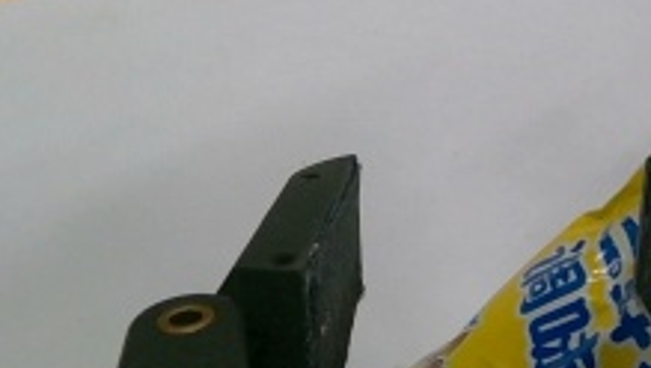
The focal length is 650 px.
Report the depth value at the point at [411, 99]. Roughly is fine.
Depth: 34 cm.
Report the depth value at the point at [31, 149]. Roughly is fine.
Depth: 28 cm.
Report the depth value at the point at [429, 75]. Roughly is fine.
Depth: 35 cm.
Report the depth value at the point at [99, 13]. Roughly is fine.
Depth: 32 cm.
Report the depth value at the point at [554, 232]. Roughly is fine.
Depth: 32 cm.
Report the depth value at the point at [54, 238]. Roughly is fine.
Depth: 26 cm.
